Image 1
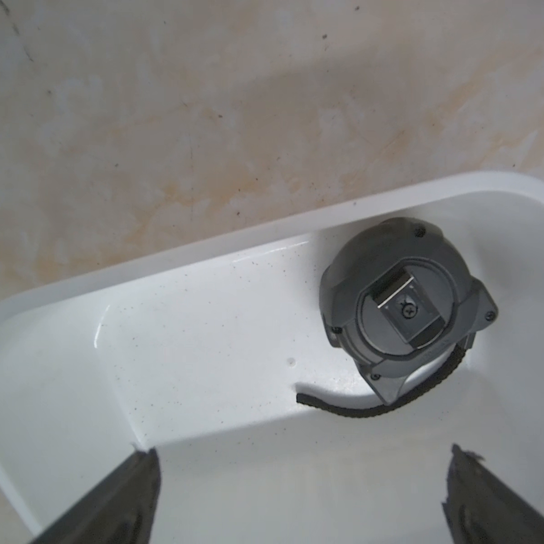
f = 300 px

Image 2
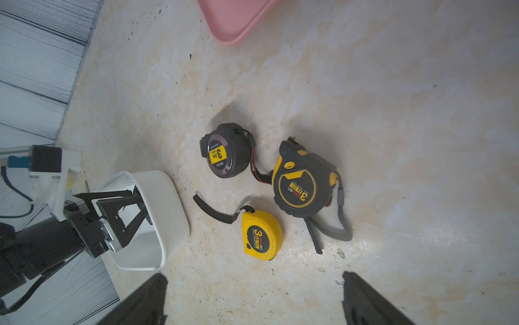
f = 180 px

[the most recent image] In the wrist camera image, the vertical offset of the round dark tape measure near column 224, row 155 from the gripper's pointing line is 0.009 m up.
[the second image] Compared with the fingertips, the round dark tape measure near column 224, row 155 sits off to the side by 0.039 m to the left.
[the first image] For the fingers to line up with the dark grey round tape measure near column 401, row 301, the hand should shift 0.046 m to the right.
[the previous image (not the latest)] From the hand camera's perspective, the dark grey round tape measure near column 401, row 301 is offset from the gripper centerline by 0.026 m up.
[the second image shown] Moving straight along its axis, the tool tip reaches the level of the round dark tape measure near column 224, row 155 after 0.138 m.
